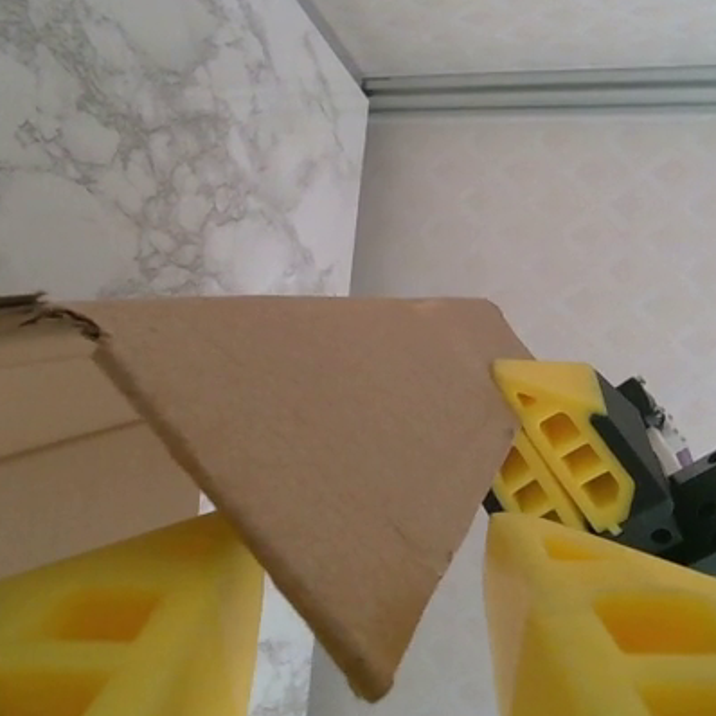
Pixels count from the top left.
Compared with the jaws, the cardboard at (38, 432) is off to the left.
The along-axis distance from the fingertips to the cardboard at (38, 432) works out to 16.8 cm.
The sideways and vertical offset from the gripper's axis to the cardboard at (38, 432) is 14.6 cm to the left and 11.5 cm down.
